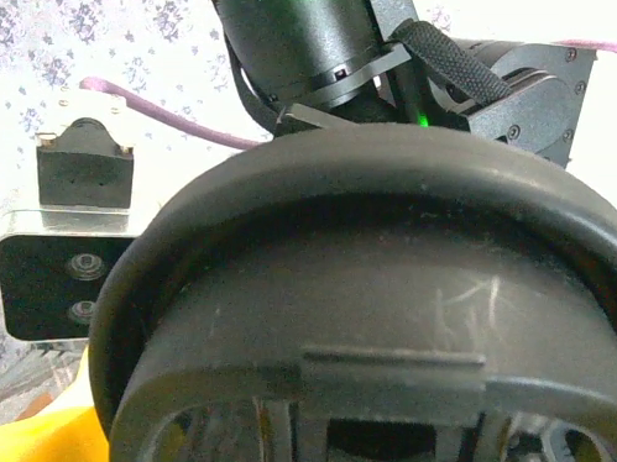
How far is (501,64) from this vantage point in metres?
0.20

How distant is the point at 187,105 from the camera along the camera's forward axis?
2.254 feet

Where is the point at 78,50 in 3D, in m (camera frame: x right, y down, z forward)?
(-0.308, -0.243, 0.684)

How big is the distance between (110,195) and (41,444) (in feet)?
0.24

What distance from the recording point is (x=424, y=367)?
4.8 cm

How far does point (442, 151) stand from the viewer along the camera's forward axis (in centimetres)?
6.0

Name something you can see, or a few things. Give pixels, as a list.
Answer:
- round black lid (391,361)

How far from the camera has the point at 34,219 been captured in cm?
12.8

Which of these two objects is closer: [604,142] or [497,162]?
[497,162]

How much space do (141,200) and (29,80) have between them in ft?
2.29

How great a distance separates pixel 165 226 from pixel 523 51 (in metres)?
0.19

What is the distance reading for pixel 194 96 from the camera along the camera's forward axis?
680mm

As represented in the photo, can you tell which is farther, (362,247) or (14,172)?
(14,172)

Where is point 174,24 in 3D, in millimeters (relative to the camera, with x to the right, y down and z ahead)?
(-171, -266, 648)

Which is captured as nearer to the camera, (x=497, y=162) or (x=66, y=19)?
(x=497, y=162)

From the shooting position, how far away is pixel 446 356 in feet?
0.16

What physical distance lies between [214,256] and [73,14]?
0.72m

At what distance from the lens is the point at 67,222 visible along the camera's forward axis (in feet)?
0.43
